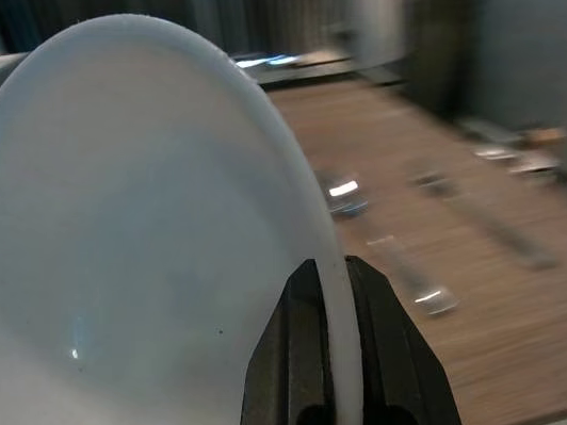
distance from camera to point column 112, row 224: 0.14 m
point column 217, row 185 depth: 0.12 m
point column 478, row 258 depth from viewpoint: 0.29 m
distance between point column 303, row 277 and point column 287, row 249: 0.02 m
depth at point column 159, row 300: 0.14 m
proximity winner point column 491, row 283 vs point column 287, row 249: Point column 287, row 249
point column 303, row 277 depth value: 0.08 m
